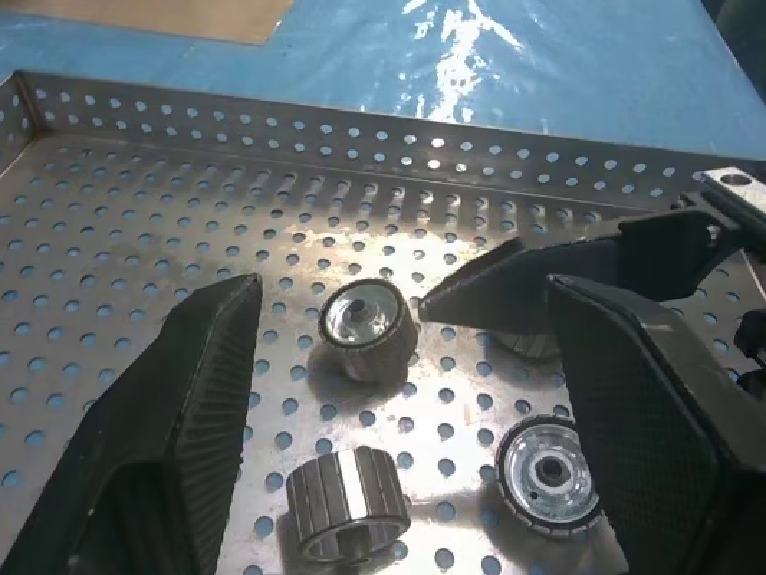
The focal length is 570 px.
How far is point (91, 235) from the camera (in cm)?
27.3
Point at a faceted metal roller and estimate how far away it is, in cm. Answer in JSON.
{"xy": [348, 509], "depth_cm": 15.6}
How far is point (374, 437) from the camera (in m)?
0.205
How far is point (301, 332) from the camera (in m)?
0.238
